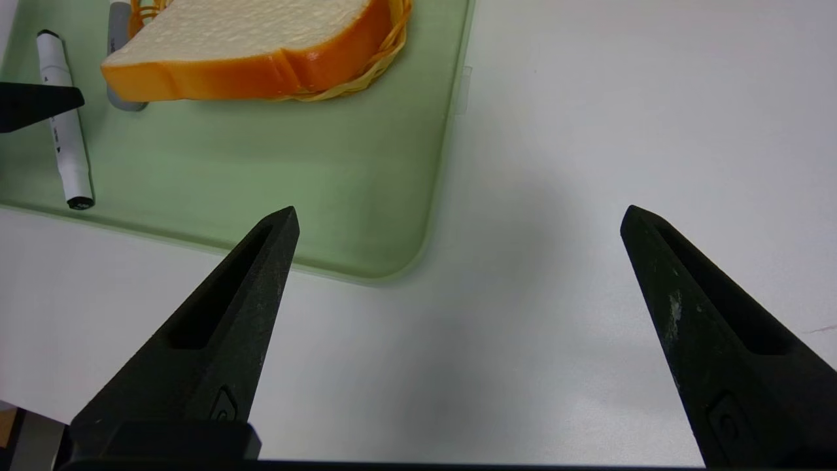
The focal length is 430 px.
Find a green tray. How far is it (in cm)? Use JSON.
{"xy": [201, 164], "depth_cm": 29.5}
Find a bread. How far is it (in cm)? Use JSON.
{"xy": [222, 50], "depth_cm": 19.9}
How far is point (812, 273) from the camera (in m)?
0.202
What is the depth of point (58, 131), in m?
0.316
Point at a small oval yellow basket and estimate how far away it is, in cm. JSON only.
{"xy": [370, 70], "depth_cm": 22.7}
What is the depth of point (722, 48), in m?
0.224
